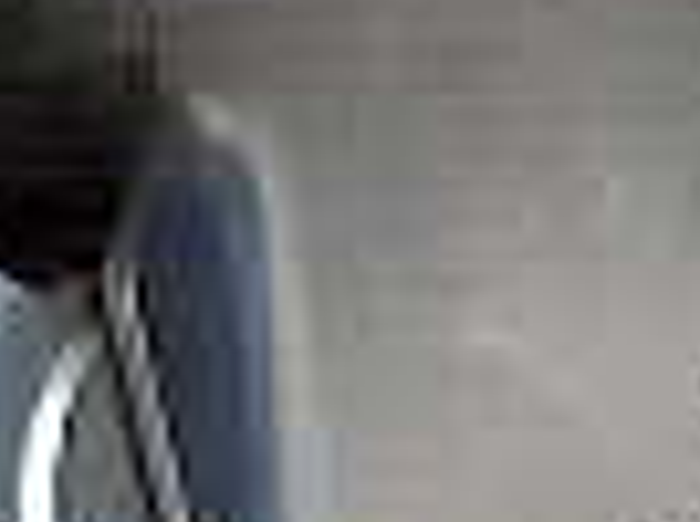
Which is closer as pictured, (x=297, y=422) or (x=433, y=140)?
(x=433, y=140)

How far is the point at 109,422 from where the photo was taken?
286 millimetres

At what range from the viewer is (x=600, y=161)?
0.864ft

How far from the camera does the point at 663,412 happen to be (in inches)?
10.87

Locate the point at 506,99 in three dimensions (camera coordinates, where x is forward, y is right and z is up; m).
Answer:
(0.267, 0.044, 0.046)

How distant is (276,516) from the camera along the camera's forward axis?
1.055 feet

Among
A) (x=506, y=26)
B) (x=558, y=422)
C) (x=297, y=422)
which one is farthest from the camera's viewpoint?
(x=297, y=422)

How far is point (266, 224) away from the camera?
29.8cm

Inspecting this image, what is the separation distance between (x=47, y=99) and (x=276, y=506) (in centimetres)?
17.5

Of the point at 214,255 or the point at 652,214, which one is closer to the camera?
the point at 652,214

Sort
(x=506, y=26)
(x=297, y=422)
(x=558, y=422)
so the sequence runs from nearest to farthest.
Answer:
(x=506, y=26)
(x=558, y=422)
(x=297, y=422)

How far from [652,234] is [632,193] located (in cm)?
1.3

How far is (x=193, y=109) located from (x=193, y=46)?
0.02 meters

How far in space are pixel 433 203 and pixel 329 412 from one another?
0.259 feet

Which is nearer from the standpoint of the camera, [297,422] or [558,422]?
[558,422]

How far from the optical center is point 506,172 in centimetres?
27.2

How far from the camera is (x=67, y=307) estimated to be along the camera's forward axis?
0.28 m

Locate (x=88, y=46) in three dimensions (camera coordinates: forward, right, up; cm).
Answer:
(34.1, -9.6, 7.9)

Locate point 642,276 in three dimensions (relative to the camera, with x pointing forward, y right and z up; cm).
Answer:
(26.8, 8.2, -0.4)

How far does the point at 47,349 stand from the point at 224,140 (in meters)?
0.08

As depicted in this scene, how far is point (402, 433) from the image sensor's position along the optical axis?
0.995ft

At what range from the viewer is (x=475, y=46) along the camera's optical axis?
266 mm
